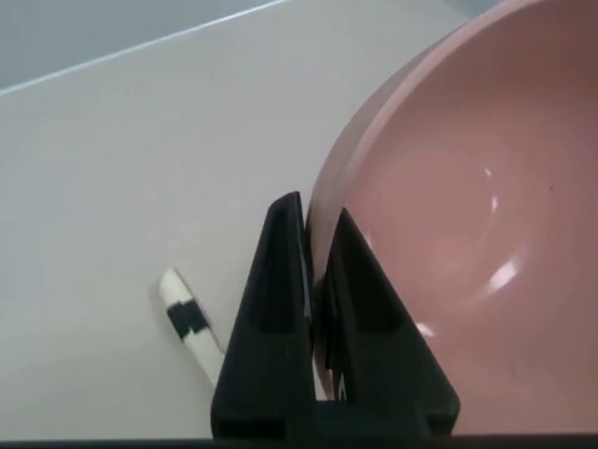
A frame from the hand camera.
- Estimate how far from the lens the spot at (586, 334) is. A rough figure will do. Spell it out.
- fifteen centimetres
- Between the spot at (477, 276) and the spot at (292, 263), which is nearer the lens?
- the spot at (292, 263)
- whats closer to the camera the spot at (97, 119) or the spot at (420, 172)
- the spot at (420, 172)
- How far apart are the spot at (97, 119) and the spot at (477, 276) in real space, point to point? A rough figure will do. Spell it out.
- forty-one centimetres
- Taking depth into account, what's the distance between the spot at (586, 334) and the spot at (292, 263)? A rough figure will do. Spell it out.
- thirteen centimetres
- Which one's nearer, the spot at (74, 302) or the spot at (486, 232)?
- the spot at (486, 232)
